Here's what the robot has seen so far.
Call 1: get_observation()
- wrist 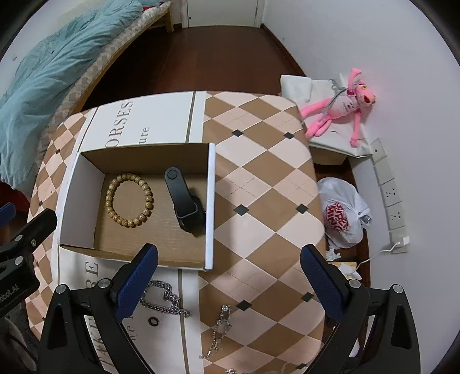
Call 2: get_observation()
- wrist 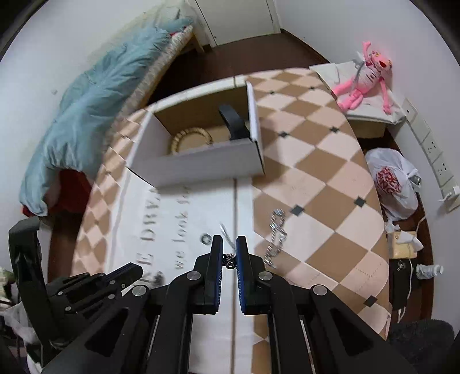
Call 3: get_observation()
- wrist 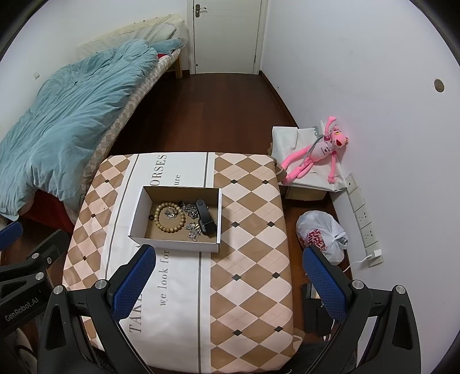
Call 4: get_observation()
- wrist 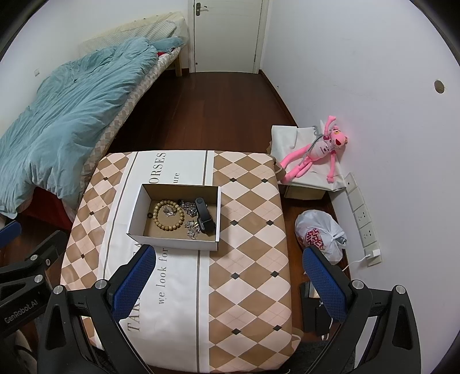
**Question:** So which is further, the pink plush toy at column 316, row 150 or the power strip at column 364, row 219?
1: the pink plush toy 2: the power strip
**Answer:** 1: the pink plush toy

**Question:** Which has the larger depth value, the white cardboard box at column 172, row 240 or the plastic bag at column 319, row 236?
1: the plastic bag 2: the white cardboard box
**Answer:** 1: the plastic bag

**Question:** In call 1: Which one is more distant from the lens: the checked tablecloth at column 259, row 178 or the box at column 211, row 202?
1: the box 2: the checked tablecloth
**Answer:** 2: the checked tablecloth

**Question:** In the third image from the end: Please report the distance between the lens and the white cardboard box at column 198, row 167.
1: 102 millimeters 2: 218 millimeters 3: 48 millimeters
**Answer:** 2: 218 millimeters

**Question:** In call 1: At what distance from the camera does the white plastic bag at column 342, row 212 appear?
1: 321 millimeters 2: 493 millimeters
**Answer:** 2: 493 millimeters

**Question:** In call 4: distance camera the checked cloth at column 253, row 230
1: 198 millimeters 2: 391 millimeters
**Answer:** 2: 391 millimeters

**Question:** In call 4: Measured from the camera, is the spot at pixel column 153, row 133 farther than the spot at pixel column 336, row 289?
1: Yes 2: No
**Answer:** 1: Yes

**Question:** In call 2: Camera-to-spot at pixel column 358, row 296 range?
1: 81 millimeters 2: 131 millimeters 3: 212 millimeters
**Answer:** 2: 131 millimeters

